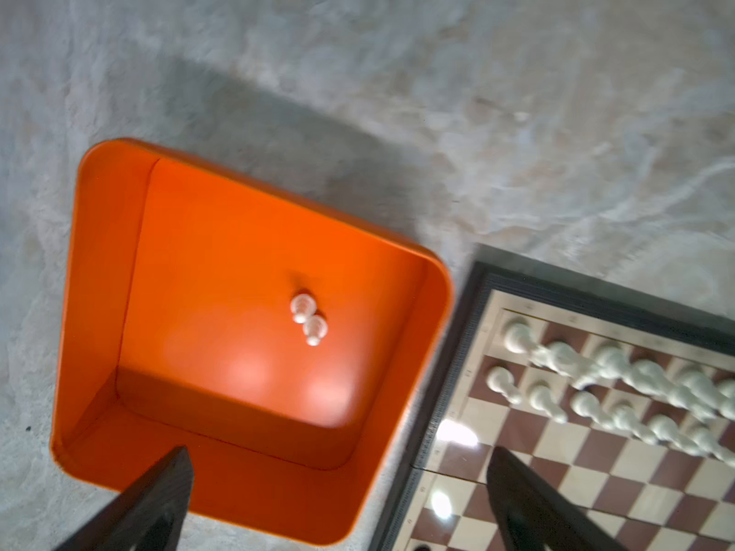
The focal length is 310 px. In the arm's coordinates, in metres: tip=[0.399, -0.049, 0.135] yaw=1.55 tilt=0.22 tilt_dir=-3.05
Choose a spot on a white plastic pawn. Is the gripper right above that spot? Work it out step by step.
White plastic pawn: at (585, 402)
Spot straight below the gripper: (340, 316)
Gap right in the image ≈ 0.165 m
Gap up in the image ≈ -0.051 m
Image right, in the arm's axes = (cos(yaw), sin(yaw)) = (cos(1.55), sin(1.55)) = (0.021, 1.000)
Image up, in the arm's axes = (-sin(yaw), cos(yaw)) = (-1.000, 0.021)
Move = gap right × image right + gap up × image up = 0.165 × (0.021, 1.000) + (-0.051) × (-1.000, 0.021) = (0.054, 0.164) m
Goal = tip + move = (0.399, -0.049) + (0.054, 0.164) = (0.453, 0.115) m
Distance to move = √(0.054² + 0.164²) = 0.173 m
Lined up (within 0.02 m)? 0.173 ≥ 0.02, so no
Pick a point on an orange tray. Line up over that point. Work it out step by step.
Orange tray: at (190, 364)
Spot straight below the gripper: (340, 316)
Gap right in the image ≈ -0.107 m
Gap up in the image ≈ -0.034 m
Image right, in the arm's axes = (cos(yaw), sin(yaw)) = (cos(1.55), sin(1.55)) = (0.021, 1.000)
Image up, in the arm's axes = (-sin(yaw), cos(yaw)) = (-1.000, 0.021)
Move = gap right × image right + gap up × image up = -0.107 × (0.021, 1.000) + (-0.034) × (-1.000, 0.021) = (0.032, -0.108) m
Goal = tip + move = (0.399, -0.049) + (0.032, -0.108) = (0.431, -0.157) m
Distance to move = √(0.032² + (-0.108)²) = 0.113 m
Lined up before the move (within 0.02 m)? 0.113 ≥ 0.02, so no
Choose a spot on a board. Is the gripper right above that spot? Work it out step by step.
Board: at (671, 500)
Spot straight below the gripper: (340, 316)
Gap right in the image ≈ 0.254 m
Gap up in the image ≈ -0.134 m
Image right, in the arm's axes = (cos(yaw), sin(yaw)) = (cos(1.55), sin(1.55)) = (0.021, 1.000)
Image up, in the arm's axes = (-sin(yaw), cos(yaw)) = (-1.000, 0.021)
Move = gap right × image right + gap up × image up = 0.254 × (0.021, 1.000) + (-0.134) × (-1.000, 0.021) = (0.139, 0.251) m
Goal = tip + move = (0.399, -0.049) + (0.139, 0.251) = (0.538, 0.202) m
Distance to move = √(0.139² + 0.251²) = 0.287 m
Lined up (within 0.02 m)? 0.287 ≥ 0.02, so no
